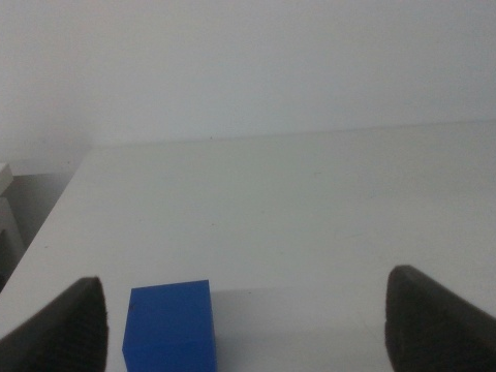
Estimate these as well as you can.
> Which direction along the image's vertical axis must the gripper shift to point at the blue cube at (168, 344)? Use a full sentence.
In the camera picture, the vertical way to aim at the blue cube at (168, 344) is down.
> I'm aiming for the blue cube at (168, 344): left or right from here? Use a full sentence.
Compared with the jaws, the blue cube at (168, 344) is off to the left.
> Depth estimate for the blue cube at (168, 344), please. Use a full sentence.
The distance between the lens and the blue cube at (168, 344) is 10.5 in.
